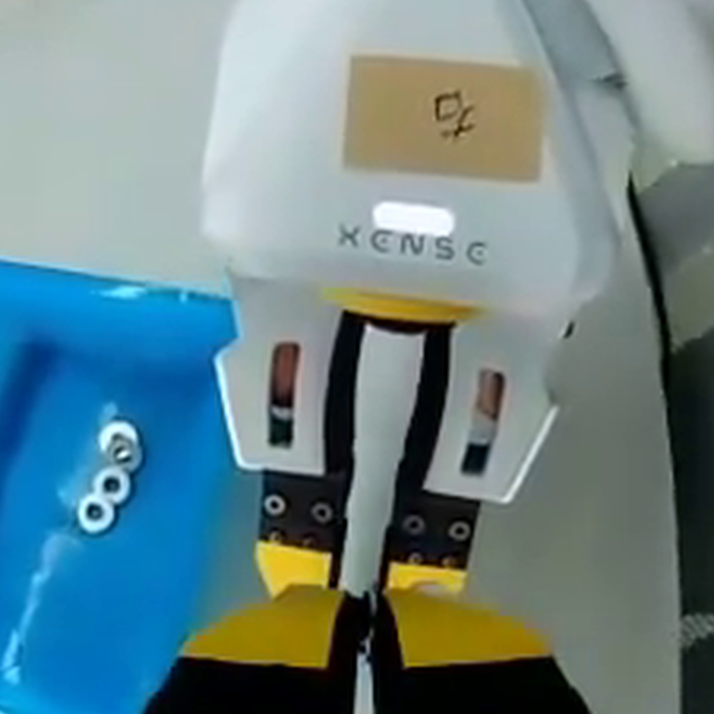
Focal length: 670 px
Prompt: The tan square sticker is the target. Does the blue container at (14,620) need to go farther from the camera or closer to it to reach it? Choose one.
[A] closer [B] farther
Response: A

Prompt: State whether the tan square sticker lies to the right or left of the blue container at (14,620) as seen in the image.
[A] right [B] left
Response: A

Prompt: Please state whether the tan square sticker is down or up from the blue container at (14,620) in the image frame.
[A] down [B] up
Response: B

